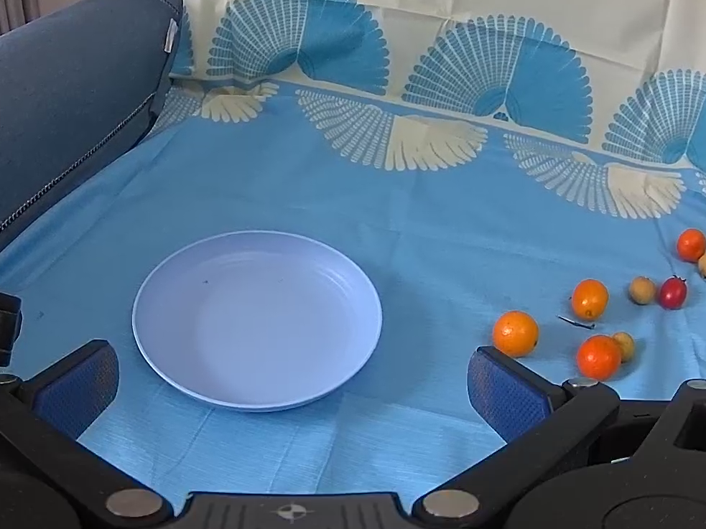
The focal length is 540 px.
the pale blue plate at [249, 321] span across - 19.5 centimetres
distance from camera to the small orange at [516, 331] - 39.8 centimetres
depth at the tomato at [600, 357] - 37.4 centimetres
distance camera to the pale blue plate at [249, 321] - 43.5 centimetres
